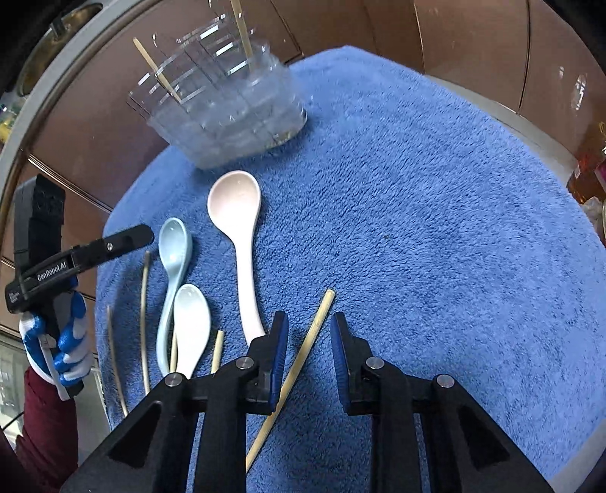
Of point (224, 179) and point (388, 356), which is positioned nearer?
point (388, 356)

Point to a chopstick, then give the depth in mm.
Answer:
(303,358), 139 mm

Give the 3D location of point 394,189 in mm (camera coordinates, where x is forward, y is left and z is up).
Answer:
(160, -63, 51)

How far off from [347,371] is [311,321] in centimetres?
6.9

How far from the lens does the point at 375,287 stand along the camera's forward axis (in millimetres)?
141

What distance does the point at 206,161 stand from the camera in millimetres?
210

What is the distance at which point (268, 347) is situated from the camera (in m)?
0.091

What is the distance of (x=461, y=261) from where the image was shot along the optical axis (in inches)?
4.96

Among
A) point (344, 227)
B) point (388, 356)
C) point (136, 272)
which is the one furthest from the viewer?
point (136, 272)

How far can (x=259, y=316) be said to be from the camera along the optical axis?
155 mm

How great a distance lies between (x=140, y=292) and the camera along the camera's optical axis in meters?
0.228

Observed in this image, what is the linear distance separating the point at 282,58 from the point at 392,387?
61.1 centimetres

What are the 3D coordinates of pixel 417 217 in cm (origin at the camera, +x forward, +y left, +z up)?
(14.7, -7.5, 2.8)

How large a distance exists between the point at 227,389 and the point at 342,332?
0.212ft

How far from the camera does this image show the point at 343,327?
0.115 meters

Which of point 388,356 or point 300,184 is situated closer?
point 388,356

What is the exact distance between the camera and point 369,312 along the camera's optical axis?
5.43 inches

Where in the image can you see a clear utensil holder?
(227, 114)

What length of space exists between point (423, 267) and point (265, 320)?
112 mm
